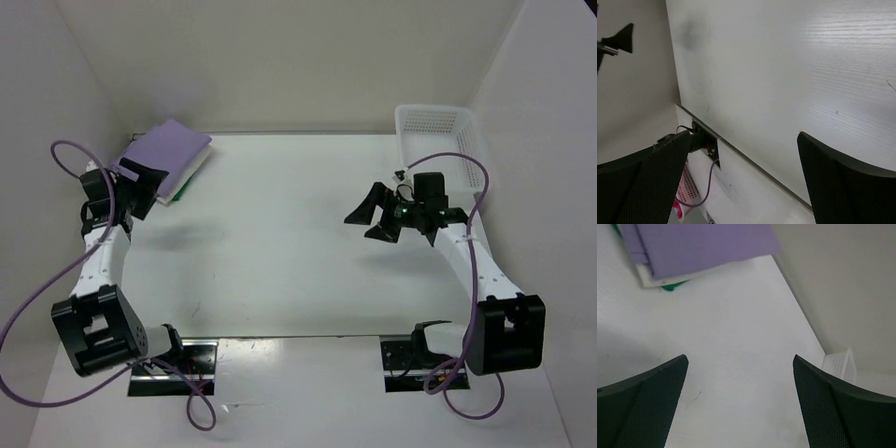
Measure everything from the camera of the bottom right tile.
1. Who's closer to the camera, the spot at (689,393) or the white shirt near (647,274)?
Pretty sure it's the white shirt near (647,274).
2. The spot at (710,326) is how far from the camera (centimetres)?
Somewhere near 35.4 cm.
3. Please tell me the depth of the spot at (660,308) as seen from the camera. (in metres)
The depth is 0.281 m.
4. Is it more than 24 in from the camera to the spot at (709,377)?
no
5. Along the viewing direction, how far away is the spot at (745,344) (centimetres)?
The depth is 43.4 cm.
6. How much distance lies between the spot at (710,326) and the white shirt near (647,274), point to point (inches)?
Looks like 5.7 in.
